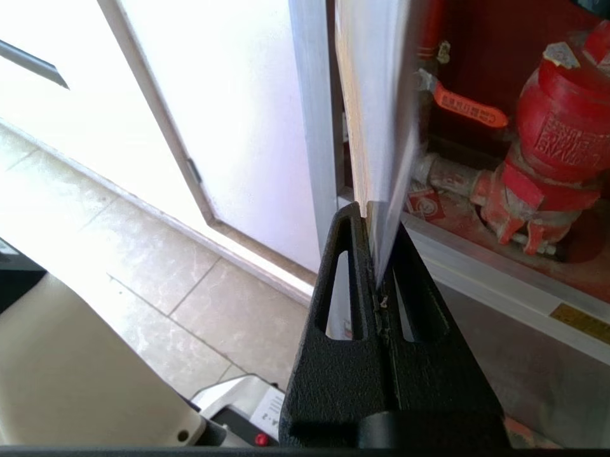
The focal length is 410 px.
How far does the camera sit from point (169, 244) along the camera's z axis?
1520 mm

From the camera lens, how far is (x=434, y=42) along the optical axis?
38.8 cm

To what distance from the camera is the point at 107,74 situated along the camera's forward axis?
3.430ft

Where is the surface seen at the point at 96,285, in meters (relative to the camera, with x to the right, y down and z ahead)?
(-0.720, 0.200, 1.456)

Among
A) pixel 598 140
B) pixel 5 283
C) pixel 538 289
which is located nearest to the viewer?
pixel 5 283

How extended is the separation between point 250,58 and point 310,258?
1.927 ft

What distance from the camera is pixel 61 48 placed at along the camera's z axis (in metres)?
1.107

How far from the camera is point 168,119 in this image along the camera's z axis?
108.4cm

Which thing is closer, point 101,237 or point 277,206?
point 277,206

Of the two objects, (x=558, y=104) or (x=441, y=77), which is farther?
(x=441, y=77)

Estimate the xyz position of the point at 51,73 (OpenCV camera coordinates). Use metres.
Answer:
(-0.751, -0.460, 1.253)

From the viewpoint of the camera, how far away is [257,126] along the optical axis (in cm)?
85.5

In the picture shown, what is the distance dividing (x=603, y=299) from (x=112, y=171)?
165.3cm

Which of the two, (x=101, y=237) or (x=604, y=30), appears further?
(x=101, y=237)

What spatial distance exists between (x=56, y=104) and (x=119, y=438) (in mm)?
1409

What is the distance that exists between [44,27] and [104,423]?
1.125m

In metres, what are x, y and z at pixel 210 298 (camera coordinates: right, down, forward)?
(-0.317, 0.235, 1.395)

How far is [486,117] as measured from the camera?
0.355 metres

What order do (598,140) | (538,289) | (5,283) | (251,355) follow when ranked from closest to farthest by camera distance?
1. (5,283)
2. (598,140)
3. (538,289)
4. (251,355)

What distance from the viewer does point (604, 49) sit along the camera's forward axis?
283 millimetres

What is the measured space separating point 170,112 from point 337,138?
29.62 inches

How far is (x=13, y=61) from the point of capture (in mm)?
1326

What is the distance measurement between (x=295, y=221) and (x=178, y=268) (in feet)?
1.991
